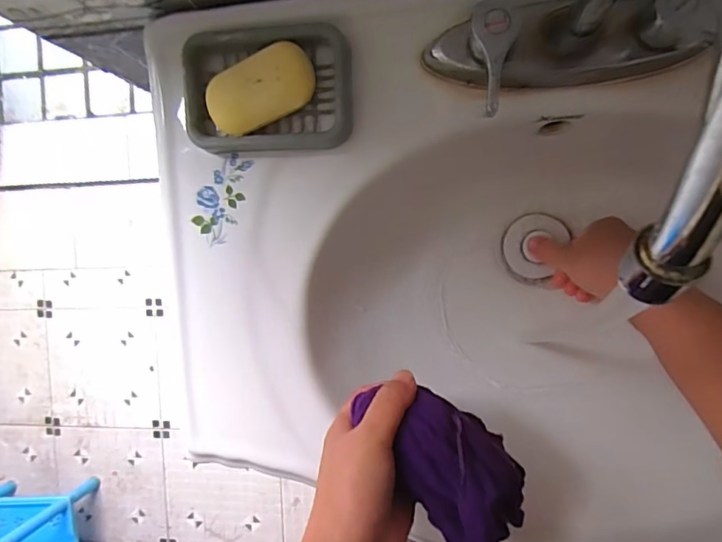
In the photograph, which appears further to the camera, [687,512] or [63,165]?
[63,165]

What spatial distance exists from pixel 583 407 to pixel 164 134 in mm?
398

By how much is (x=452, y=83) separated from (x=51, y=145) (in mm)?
1206

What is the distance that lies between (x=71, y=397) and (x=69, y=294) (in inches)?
10.09

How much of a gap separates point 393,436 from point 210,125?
250mm

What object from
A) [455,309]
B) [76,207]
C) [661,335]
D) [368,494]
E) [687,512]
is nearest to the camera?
[368,494]

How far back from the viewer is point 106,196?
1.215 meters

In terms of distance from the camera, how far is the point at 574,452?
401 millimetres

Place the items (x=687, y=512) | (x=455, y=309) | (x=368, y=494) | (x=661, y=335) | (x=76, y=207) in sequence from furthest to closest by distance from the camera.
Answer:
(x=76, y=207)
(x=455, y=309)
(x=687, y=512)
(x=661, y=335)
(x=368, y=494)

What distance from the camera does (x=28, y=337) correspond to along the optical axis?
124.7cm

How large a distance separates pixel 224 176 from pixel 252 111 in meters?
0.054

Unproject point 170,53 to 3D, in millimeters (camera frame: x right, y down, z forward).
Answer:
(-143, -163, 380)

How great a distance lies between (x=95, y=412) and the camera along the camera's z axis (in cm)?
125.6

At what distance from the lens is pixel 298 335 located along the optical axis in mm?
384

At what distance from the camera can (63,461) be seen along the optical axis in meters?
1.287

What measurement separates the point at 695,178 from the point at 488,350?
1.075 feet

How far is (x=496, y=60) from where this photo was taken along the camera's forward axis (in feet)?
0.976

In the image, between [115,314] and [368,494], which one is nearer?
[368,494]

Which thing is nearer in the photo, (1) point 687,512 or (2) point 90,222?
(1) point 687,512

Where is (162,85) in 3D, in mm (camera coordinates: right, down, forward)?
(-150, -141, 384)

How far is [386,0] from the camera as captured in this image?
374 mm

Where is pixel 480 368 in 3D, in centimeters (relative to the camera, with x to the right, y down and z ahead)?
(10.4, 8.5, 44.3)

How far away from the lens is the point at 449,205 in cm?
47.0
